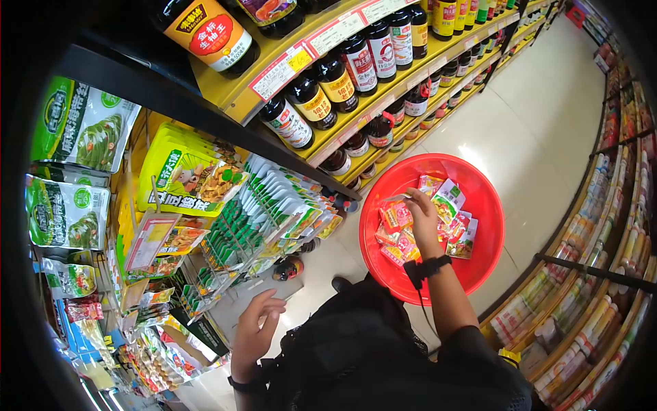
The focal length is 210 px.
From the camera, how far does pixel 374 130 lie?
66.7 centimetres

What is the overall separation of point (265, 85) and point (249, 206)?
297 millimetres

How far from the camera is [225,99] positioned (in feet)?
0.718

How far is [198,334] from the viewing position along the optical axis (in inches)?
19.61

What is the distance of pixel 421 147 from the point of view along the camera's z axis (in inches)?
49.08

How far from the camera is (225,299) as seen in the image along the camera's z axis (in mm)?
669

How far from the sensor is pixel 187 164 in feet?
0.704

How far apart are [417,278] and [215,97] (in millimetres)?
508

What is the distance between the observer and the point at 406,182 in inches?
31.76

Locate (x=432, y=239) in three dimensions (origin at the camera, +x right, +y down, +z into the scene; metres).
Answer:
(0.182, 0.068, 0.409)

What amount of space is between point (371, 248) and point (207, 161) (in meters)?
0.676

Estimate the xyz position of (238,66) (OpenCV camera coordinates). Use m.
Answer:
(-0.142, -0.186, 0.207)

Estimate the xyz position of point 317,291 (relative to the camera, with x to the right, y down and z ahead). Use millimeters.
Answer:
(-185, 563, 1324)

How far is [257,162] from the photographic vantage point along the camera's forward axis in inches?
17.50

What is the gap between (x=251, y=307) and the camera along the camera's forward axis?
0.307 m

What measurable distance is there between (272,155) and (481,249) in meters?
0.817
